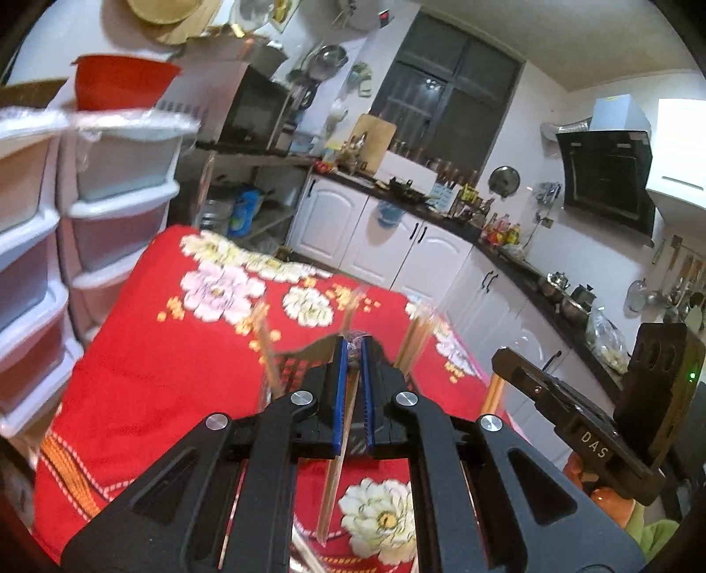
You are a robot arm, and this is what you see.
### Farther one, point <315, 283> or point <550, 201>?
point <550, 201>

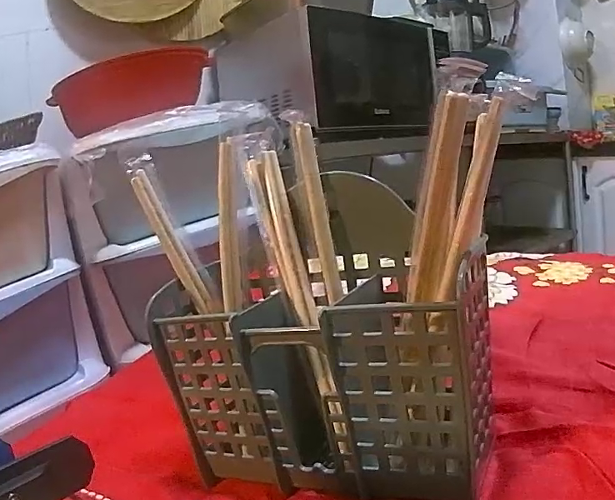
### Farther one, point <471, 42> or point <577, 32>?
point <577, 32>

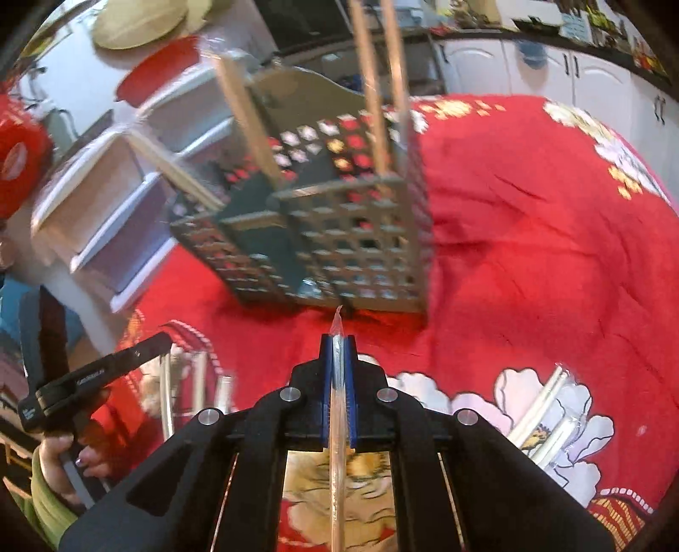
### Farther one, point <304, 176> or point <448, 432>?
point <304, 176>

